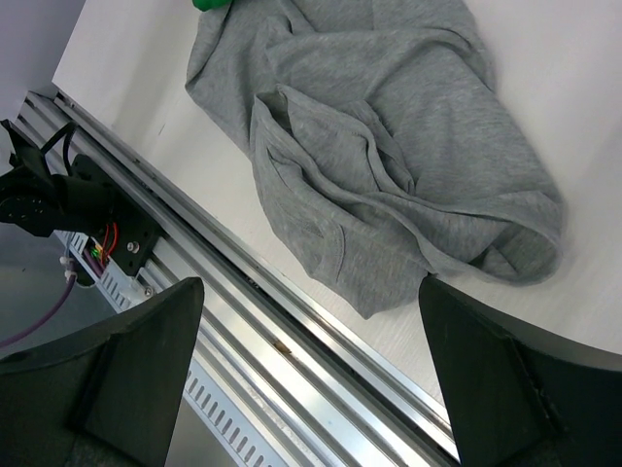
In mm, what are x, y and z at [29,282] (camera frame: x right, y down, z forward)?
(-410, 64, 540)

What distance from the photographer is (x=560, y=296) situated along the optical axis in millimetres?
242

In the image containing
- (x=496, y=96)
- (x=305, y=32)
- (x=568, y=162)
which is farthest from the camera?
(x=305, y=32)

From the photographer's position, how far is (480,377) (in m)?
0.10

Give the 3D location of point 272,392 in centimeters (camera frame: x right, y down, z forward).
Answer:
(-3.7, 13.7, 33.5)

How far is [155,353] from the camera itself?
0.11 meters

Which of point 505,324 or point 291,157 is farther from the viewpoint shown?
point 291,157

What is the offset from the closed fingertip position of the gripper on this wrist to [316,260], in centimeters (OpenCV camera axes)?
(0.3, -0.2, 15.0)

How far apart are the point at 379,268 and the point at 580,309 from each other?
0.13m

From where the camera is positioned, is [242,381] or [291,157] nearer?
[291,157]

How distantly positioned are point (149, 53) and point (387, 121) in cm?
34.4

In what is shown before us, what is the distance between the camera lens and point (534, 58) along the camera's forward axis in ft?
0.87

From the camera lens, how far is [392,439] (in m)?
0.28

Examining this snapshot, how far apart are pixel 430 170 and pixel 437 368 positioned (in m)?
0.18

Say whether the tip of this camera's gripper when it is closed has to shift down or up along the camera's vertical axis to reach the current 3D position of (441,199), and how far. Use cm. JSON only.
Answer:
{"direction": "up", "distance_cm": 4.6}

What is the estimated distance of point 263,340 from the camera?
344 mm

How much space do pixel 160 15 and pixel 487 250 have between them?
472 mm

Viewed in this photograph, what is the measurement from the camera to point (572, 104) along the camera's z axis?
0.822 ft

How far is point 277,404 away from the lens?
1.089 feet

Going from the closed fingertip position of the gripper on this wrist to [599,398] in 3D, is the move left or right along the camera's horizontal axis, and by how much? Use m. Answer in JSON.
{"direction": "right", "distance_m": 0.045}

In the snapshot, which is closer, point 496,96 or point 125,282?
point 496,96

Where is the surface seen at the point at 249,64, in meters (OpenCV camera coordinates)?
(-0.066, -0.174, 0.381)

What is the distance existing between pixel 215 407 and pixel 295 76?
316mm

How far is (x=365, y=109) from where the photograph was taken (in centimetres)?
29.8

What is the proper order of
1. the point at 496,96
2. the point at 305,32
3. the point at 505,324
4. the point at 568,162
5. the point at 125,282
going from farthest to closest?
the point at 125,282 > the point at 305,32 > the point at 496,96 > the point at 568,162 > the point at 505,324

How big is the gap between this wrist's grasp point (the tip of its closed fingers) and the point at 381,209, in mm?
118

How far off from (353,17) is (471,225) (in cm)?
21.9
